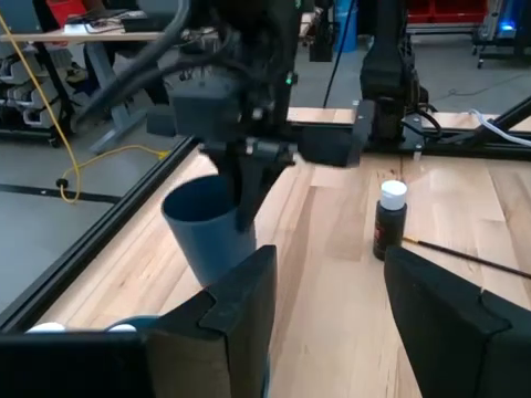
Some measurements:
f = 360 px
**Question:** Would it be wrong to deny that the dark paint bottle located at x=392, y=208 is to the right of the dark blue round cup located at x=198, y=205, from the camera's perspective?
**Answer:** yes

**Question:** Shove the dark paint bottle located at x=392, y=208 toward the dark blue round cup located at x=198, y=205: does it go right or left in this picture?
**Answer:** left

